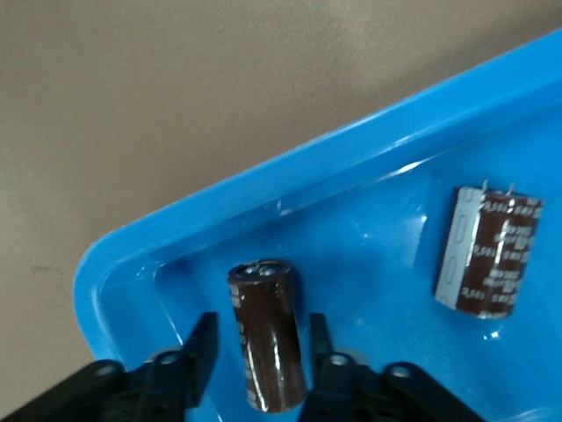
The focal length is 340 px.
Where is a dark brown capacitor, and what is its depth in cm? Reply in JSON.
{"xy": [260, 285], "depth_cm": 13.2}
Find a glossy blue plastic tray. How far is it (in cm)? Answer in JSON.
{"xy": [352, 206], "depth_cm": 14.9}
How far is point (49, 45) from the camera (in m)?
0.162
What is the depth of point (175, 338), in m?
0.175
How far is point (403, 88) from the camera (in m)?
0.141
